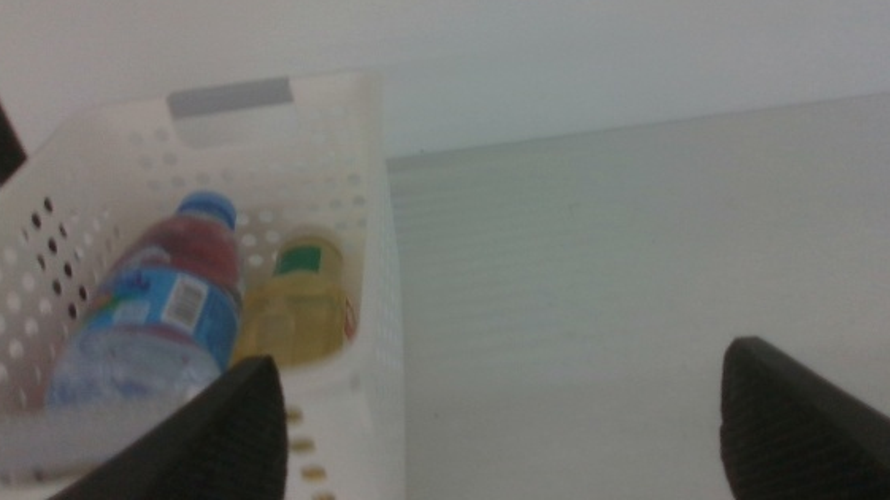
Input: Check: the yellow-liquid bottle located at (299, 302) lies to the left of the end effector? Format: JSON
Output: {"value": true}
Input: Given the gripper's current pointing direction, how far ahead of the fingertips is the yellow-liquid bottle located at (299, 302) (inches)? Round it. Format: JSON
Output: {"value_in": 10}
